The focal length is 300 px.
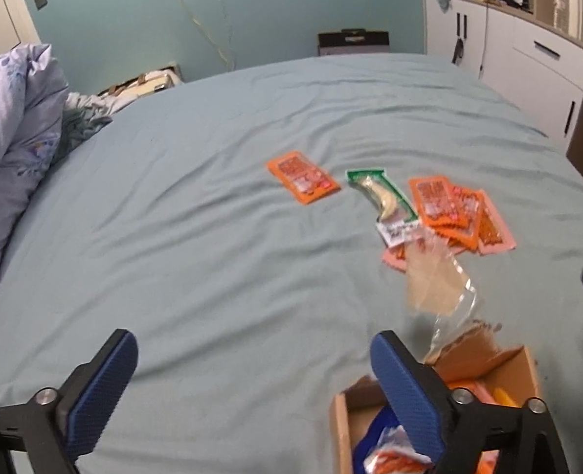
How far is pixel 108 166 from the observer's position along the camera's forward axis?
55.4cm

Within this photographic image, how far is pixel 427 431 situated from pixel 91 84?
6.908ft

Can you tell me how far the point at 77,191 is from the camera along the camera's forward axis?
509 mm

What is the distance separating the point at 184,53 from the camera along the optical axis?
144.3cm

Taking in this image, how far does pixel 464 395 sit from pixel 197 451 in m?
0.240

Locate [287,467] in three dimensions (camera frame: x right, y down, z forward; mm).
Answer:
(3, 192, 199)

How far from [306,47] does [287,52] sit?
0.393 ft

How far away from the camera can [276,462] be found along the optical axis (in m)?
0.202

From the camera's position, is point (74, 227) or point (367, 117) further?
point (367, 117)

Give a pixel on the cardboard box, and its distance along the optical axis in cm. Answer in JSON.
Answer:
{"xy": [341, 451], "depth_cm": 15.8}

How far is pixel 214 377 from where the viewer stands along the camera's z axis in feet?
0.847

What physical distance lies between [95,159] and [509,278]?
2.705 ft

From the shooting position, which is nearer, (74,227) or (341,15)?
(74,227)

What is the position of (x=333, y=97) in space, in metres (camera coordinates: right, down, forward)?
(0.100, -0.308, 0.617)

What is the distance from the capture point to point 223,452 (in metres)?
0.209

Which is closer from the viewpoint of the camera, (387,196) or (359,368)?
(359,368)

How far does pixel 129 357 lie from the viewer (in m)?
0.090

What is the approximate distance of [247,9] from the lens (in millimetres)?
1317
